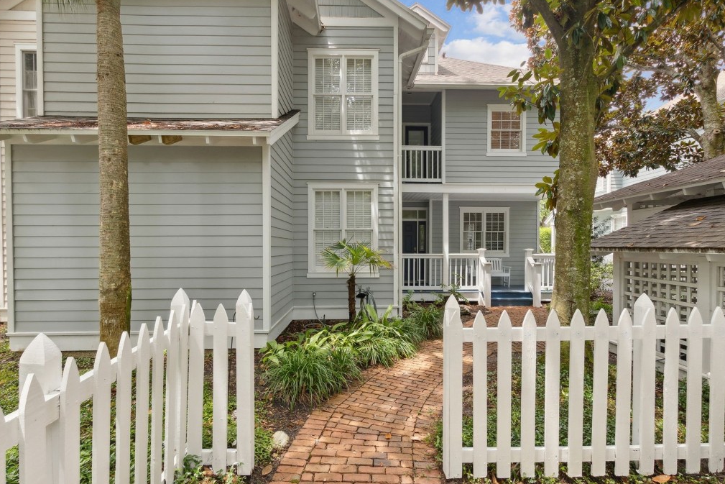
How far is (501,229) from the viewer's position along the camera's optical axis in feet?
41.9

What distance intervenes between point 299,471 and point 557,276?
10.9ft

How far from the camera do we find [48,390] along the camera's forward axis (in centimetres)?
162

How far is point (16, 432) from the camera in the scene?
1430mm

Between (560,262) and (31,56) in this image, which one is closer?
(560,262)

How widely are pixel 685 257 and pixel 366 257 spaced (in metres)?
4.69

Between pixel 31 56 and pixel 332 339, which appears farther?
pixel 31 56

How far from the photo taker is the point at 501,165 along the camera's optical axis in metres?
11.6

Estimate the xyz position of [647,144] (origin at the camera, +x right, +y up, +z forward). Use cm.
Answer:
(817, 277, 1115)

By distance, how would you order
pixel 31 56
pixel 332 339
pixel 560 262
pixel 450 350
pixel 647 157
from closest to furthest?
1. pixel 450 350
2. pixel 560 262
3. pixel 332 339
4. pixel 31 56
5. pixel 647 157

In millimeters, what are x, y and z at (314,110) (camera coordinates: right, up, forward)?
(-1035, 2842, 8547)

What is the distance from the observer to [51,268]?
6.57 meters

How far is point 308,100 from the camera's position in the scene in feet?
27.9

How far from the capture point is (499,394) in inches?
106

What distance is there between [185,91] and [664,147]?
1240cm

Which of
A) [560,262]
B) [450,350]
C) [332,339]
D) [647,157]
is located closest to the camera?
[450,350]

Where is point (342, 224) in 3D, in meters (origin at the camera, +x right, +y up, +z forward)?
(-0.43, 0.39, 8.54)

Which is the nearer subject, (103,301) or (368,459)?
(368,459)

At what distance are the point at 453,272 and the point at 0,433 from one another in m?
10.2

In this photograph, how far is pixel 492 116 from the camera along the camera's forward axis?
11683 millimetres

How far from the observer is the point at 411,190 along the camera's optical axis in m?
10.9

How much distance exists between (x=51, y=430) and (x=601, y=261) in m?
14.3

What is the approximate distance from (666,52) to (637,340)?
37.0 feet
